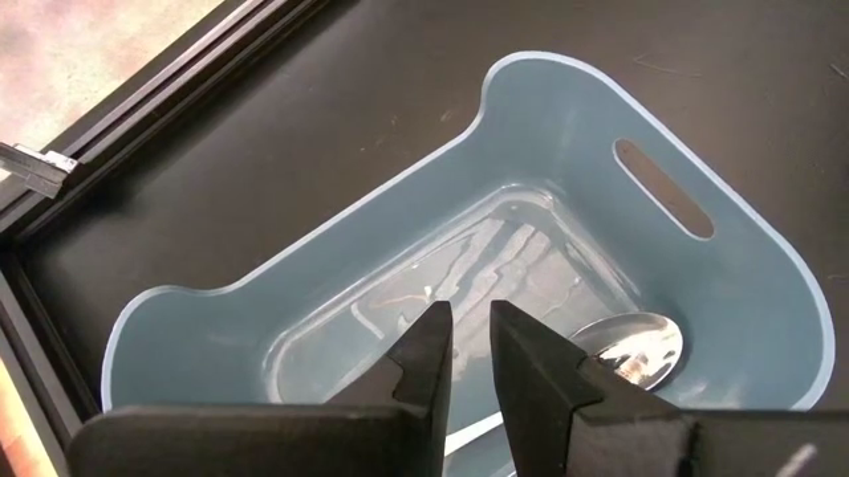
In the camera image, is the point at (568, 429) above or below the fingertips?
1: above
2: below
2: below
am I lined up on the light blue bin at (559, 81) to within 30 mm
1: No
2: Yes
1: No
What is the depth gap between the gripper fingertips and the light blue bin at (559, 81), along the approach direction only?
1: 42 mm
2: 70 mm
2: 70 mm
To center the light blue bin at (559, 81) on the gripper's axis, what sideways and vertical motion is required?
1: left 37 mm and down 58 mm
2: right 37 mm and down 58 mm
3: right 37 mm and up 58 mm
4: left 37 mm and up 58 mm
3: right 37 mm and up 58 mm
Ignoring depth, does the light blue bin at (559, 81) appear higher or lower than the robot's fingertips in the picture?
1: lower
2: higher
2: higher
